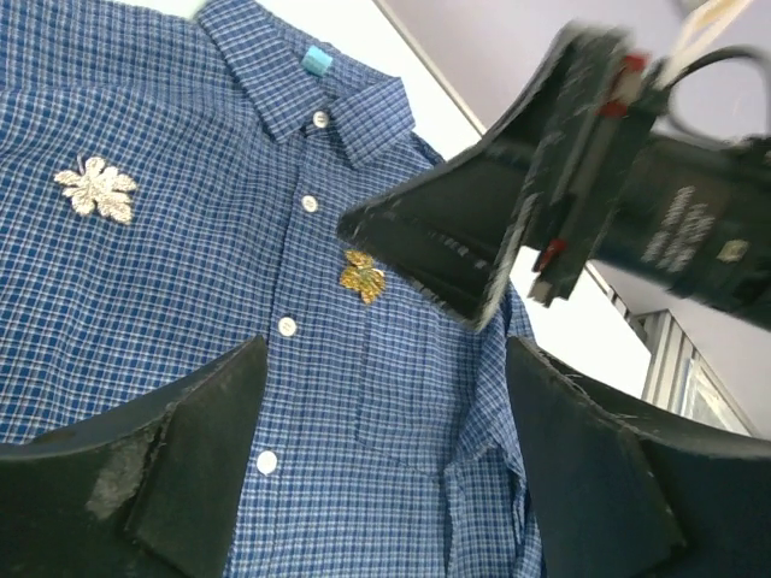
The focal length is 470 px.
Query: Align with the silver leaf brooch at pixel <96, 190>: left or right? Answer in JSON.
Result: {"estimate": "left"}
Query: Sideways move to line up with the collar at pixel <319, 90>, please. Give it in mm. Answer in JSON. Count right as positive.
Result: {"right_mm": -51}
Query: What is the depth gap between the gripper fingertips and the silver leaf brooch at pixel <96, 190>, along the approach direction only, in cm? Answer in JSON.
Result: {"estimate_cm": 13.5}
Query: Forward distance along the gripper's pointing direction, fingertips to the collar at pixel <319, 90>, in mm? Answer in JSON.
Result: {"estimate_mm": 272}
